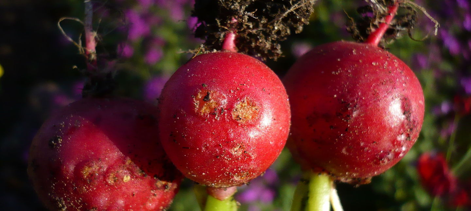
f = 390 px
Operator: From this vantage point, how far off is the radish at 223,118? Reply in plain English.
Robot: Measured from the camera, the radish at 223,118 is 76 millimeters away.
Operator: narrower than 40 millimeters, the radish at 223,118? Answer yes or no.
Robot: yes
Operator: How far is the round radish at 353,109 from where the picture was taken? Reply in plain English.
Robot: In this image, the depth of the round radish at 353,109 is roughly 86 millimeters.
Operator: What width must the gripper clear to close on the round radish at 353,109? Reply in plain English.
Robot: In reality, the round radish at 353,109 is 33 millimeters wide.
